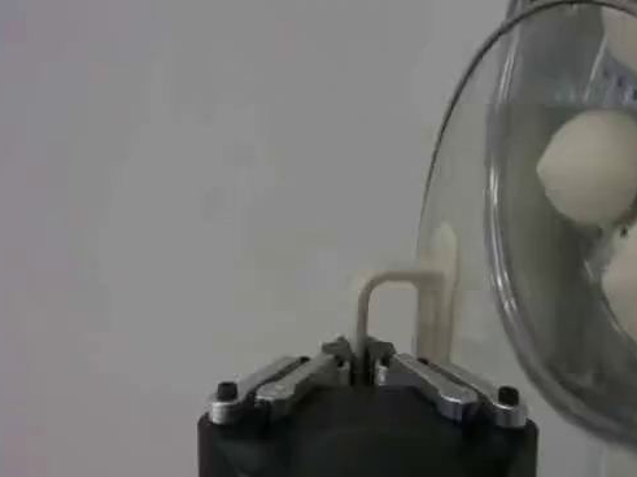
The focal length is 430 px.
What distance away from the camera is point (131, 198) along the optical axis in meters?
0.52

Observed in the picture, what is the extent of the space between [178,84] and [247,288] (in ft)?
0.83

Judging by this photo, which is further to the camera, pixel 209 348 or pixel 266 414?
pixel 209 348

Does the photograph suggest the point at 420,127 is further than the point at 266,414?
Yes

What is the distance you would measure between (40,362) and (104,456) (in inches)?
5.71

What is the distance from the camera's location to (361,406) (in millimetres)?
122

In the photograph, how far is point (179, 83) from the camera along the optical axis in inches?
19.86

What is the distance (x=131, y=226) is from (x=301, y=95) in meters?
0.26

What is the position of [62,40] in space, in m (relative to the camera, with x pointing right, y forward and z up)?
(-0.293, 0.499, 0.227)

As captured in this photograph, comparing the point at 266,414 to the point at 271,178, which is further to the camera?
the point at 271,178

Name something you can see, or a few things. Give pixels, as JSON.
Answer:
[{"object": "glass", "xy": [545, 298]}]

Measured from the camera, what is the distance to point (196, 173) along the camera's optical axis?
51.5cm

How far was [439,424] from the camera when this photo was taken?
11.3cm

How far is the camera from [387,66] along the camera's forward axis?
1.631 feet

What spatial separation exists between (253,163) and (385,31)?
21.8 centimetres

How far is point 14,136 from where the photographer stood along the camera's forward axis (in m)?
0.51

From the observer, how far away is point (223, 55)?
0.50m

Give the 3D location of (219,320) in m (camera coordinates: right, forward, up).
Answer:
(-0.121, 0.534, -0.102)
